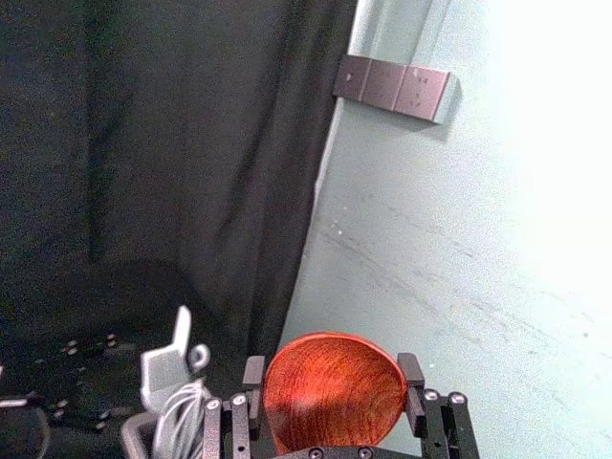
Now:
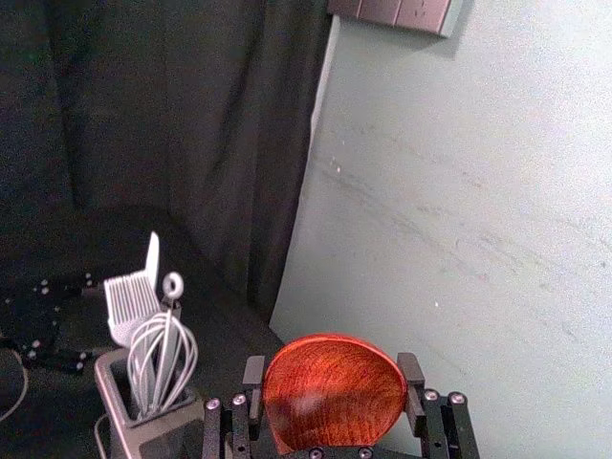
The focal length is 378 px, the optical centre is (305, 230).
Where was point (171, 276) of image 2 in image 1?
[198, 348]
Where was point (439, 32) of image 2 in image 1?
[432, 119]
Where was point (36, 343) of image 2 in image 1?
[63, 403]
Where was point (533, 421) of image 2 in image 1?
out of view
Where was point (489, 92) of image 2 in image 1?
[477, 172]
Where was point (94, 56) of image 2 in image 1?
[123, 128]
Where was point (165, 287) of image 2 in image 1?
[192, 357]
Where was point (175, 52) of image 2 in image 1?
[196, 124]
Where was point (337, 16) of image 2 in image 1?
[341, 98]
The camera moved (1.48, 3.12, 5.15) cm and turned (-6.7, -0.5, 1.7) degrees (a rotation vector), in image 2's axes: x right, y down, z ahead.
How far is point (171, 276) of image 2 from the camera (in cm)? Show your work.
In image 1: (198, 348)
Lens distortion: small
Without the rotation = (198, 348) rotated by (6.7, 0.5, -1.7) degrees = (207, 304)
Disparity in x = 207 - 171 = 36 px
Pixels from centre = 207 - 305 = -98 px
Depth = (focal length * move right - pixels from centre * move ahead) / disparity = (378 * 1.48 - (-98) * 5.15) / 36 = (559.44 - (-504.7)) / 36 = 1064.14 / 36 = 29.6 cm
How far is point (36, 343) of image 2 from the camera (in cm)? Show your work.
In image 1: (63, 403)
Lens distortion: small
Without the rotation = (63, 403) rotated by (6.7, 0.5, -1.7) degrees = (83, 358)
Disparity in x = 83 - 36 = 47 px
Pixels from centre = 83 - 305 = -222 px
Depth = (focal length * move right - pixels from centre * move ahead) / disparity = (378 * 1.48 - (-222) * 5.15) / 47 = (559.44 - (-1143.3)) / 47 = 1702.74 / 47 = 36.2 cm
